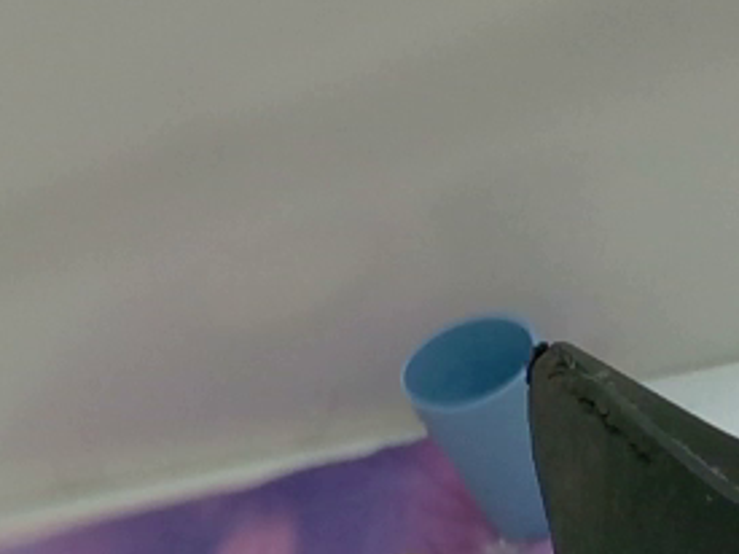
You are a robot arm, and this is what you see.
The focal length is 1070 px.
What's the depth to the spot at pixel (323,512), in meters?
0.772m.
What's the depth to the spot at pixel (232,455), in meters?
0.866m.
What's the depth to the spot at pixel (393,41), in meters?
0.656m.
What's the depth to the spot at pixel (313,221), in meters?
0.735m.
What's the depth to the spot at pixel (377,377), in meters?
0.804m.
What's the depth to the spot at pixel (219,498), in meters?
0.829m.
